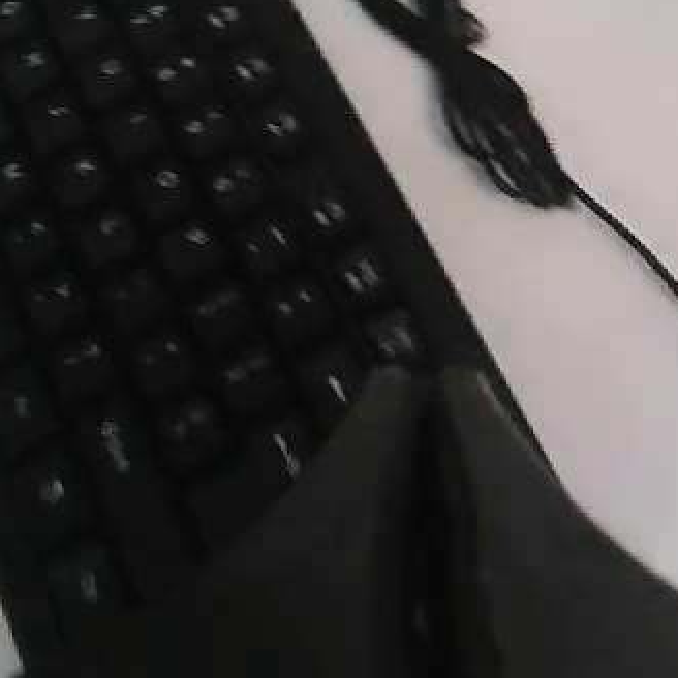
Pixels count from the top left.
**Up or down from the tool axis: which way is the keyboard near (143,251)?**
Down

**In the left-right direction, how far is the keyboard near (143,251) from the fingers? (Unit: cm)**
Left: 7.2 cm

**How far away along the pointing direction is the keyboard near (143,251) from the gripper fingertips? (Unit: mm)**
154 mm

